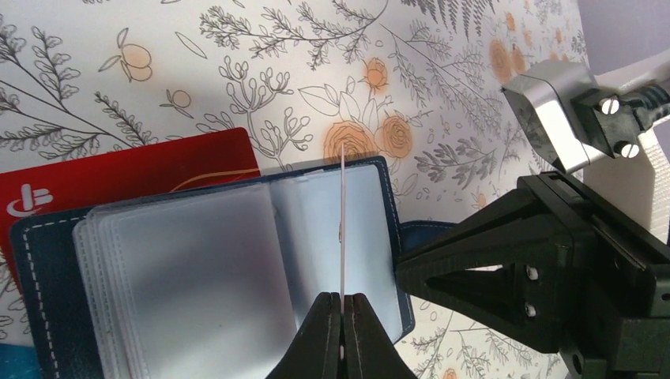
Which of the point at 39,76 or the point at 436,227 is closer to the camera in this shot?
the point at 39,76

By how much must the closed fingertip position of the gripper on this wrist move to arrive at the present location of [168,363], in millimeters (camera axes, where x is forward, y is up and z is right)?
(10, -20, -54)

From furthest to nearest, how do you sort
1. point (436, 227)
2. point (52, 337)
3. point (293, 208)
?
point (436, 227) → point (293, 208) → point (52, 337)

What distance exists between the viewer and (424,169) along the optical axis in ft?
0.738

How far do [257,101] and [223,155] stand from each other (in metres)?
0.030

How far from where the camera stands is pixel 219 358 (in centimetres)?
11.5

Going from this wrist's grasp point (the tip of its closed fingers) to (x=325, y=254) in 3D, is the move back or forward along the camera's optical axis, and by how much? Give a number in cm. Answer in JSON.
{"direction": "forward", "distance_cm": 6.4}

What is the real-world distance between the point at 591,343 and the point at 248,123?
0.174 meters

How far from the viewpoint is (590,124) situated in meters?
0.127

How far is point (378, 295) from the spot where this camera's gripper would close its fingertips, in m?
0.089

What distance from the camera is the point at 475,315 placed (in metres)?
0.172

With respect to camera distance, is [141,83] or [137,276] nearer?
[137,276]

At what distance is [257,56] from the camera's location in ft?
0.509

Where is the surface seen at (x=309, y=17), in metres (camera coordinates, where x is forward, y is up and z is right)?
(0.176, 0.088, -0.014)

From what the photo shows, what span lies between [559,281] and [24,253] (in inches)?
7.59

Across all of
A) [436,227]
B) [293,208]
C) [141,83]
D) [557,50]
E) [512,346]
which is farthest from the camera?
[557,50]

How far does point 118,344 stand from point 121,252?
2.8cm

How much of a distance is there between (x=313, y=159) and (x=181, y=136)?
0.202ft

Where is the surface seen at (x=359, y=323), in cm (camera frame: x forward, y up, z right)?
(7.3, -2.9, 0.5)

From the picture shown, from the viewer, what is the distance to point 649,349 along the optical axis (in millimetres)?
124

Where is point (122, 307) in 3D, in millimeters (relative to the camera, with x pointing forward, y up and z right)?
(100, -35, -63)

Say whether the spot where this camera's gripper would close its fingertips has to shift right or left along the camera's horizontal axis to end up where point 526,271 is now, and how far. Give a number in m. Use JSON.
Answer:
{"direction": "right", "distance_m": 0.084}

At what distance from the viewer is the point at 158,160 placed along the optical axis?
0.409 ft

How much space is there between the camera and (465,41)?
27.6 cm

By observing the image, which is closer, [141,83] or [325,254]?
[141,83]

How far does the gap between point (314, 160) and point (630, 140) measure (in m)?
0.127

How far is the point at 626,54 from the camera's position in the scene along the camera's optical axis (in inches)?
20.56
